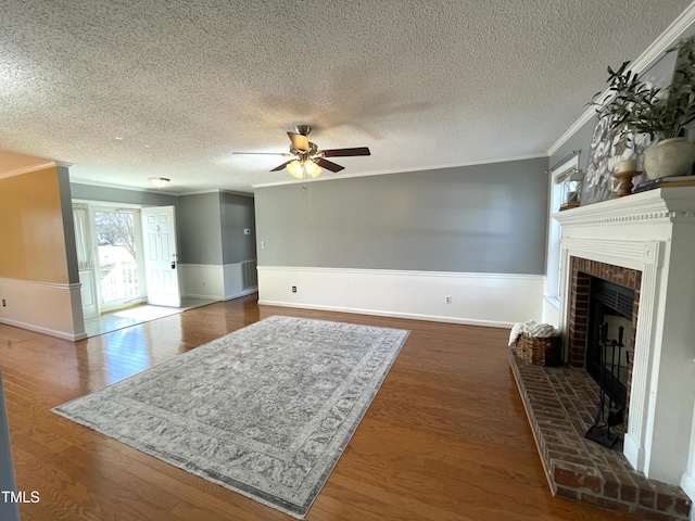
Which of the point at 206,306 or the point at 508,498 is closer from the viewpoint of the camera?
the point at 508,498

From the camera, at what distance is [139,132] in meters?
2.81

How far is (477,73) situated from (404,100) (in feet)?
1.77

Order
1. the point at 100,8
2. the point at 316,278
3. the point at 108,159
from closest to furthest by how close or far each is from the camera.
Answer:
the point at 100,8 < the point at 108,159 < the point at 316,278

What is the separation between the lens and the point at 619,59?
176 centimetres

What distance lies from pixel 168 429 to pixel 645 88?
3.85m

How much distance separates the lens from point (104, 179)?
494cm

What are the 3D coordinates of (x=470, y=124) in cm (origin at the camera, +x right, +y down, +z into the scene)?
(117, -130, 275)

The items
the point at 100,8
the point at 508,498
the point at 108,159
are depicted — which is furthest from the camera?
the point at 108,159

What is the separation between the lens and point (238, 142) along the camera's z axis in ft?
10.3

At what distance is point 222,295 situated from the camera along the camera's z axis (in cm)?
642

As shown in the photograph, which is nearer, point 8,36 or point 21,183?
point 8,36

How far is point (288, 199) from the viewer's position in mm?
5512

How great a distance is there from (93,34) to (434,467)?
3.02 meters

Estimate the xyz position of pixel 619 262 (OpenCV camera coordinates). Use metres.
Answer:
(1.74, 0.01, 1.85)

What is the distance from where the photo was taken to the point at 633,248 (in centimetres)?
168

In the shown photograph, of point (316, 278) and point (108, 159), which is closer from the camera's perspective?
point (108, 159)

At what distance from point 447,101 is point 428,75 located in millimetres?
461

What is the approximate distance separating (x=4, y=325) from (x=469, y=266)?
7414 mm

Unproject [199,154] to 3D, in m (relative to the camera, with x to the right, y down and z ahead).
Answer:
(-1.82, -1.30, 3.57)

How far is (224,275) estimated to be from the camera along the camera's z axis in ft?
20.9

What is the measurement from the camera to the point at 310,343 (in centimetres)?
371

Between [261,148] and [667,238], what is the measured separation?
342cm
